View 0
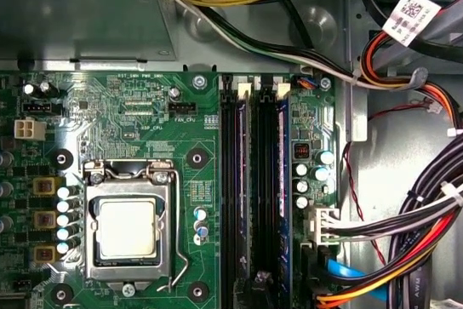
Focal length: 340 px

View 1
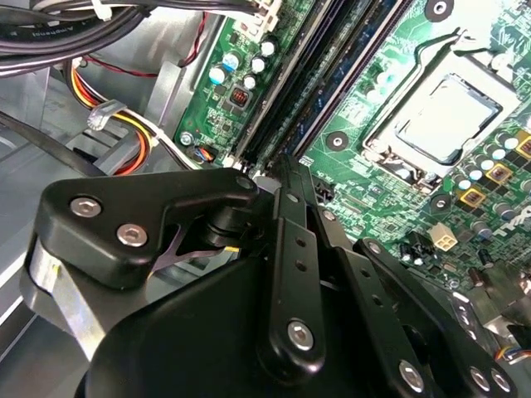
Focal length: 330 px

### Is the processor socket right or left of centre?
right

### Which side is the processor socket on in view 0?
left

